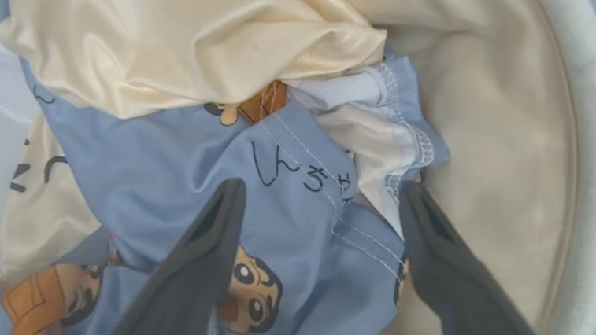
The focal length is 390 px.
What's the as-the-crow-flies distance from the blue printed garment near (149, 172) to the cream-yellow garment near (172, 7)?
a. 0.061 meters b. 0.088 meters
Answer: a.
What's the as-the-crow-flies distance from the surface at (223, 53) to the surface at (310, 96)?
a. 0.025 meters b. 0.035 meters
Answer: b.
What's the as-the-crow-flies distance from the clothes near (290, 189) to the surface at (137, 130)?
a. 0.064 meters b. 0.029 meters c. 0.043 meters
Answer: a.
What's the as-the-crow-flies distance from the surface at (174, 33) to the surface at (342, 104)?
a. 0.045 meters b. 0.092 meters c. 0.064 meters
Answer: c.
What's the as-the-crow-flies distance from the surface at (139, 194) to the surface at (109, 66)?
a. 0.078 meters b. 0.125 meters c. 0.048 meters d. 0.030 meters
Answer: c.
